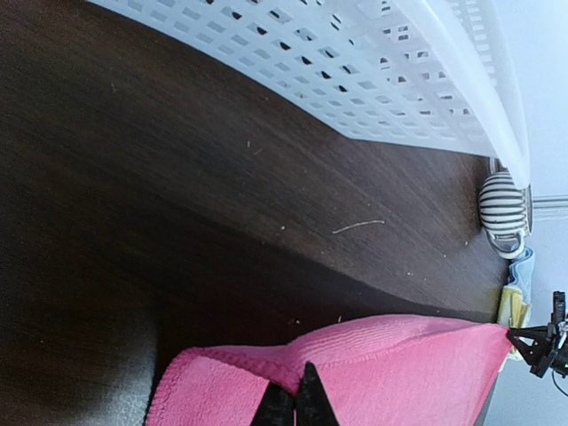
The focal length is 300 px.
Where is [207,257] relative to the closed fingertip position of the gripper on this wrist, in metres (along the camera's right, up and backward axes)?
(-0.037, 0.038, -0.032)

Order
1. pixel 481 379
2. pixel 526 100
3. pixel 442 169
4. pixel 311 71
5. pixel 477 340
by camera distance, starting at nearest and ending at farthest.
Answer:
pixel 311 71 → pixel 442 169 → pixel 477 340 → pixel 481 379 → pixel 526 100

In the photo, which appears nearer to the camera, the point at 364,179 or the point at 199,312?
the point at 199,312

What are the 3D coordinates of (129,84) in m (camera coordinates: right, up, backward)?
(-0.067, 0.057, -0.102)

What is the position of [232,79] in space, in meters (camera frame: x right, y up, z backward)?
(-0.029, 0.070, -0.133)

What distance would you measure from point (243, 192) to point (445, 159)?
0.847 feet

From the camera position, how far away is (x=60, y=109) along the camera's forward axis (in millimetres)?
85

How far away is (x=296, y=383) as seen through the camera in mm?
77

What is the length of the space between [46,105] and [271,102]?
10.8 cm

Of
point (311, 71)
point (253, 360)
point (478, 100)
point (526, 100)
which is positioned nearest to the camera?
point (478, 100)

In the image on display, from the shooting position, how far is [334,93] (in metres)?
0.125

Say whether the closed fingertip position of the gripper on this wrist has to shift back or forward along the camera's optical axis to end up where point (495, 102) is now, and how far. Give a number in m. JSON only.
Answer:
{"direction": "back", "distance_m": 0.027}

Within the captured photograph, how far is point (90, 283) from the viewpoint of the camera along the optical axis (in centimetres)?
9.3

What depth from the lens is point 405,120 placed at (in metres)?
0.121

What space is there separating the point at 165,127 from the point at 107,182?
0.033 meters

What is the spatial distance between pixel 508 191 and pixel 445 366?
0.794 ft

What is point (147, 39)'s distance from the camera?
10.6 centimetres

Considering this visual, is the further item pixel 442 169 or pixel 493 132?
pixel 442 169

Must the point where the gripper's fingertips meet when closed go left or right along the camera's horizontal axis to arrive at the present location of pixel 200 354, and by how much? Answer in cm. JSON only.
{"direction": "left", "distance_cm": 4.0}

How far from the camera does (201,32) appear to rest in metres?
0.100

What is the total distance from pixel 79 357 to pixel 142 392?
1.21 inches

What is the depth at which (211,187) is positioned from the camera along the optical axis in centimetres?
12.7

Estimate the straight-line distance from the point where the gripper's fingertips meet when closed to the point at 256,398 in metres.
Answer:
0.059

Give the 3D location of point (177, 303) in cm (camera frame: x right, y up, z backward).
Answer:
(-4.7, -3.4, -11.5)

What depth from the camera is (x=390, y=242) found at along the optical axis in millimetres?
215

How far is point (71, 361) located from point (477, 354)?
1.505 ft

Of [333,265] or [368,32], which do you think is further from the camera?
[333,265]
